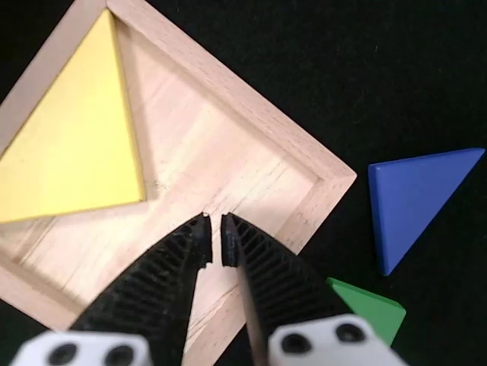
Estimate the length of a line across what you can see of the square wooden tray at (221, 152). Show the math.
True size ≈ 12.3 cm
Opposite edges: (38, 319), (230, 70)
Apparent size = √((230 − 38)² + (319 − 70)²) = 314 px
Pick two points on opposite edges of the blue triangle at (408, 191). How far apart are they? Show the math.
True size ≈ 3.4 cm
Opposite edges: (373, 164), (436, 213)
Apparent size = √((436 − 373)² + (213 − 164)²) = 80 px
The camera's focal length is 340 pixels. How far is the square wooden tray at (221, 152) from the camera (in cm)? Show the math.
Distance = focal length × true size ÷ apparent size = 340 × 12.3 ÷ 314 = 13.3 cm
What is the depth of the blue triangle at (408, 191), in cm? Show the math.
Distance = focal length × true size ÷ apparent size = 340 × 3.4 ÷ 80 = 14.4 cm
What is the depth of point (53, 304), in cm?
13.7
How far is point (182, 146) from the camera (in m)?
0.138
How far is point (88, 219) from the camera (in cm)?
13.8
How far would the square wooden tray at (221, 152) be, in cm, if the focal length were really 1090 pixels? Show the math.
Distance = focal length × true size ÷ apparent size = 1090 × 12.3 ÷ 314 = 42.7 cm
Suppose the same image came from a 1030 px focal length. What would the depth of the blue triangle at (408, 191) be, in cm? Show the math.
Distance = focal length × true size ÷ apparent size = 1030 × 3.4 ÷ 80 = 43.8 cm
